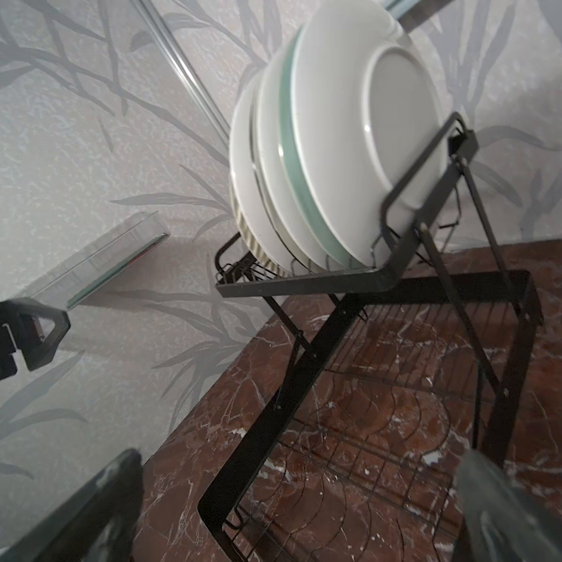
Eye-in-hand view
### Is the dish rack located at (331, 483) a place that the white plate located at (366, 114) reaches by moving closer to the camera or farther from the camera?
farther

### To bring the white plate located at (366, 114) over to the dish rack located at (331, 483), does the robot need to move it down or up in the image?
down

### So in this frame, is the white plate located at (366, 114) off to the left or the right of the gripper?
right

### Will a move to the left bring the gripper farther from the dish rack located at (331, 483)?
yep

